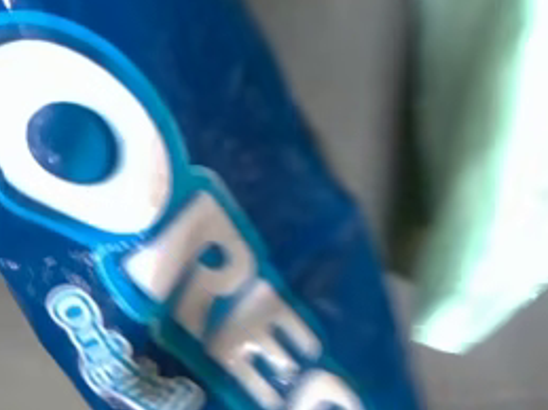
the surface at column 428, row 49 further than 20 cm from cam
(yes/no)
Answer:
no
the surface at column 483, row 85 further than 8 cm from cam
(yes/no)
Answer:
yes
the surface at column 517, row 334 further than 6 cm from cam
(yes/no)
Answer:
yes
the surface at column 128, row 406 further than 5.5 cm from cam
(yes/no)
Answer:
yes
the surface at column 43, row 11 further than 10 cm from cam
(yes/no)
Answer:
no
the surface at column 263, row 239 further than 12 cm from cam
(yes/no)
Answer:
no
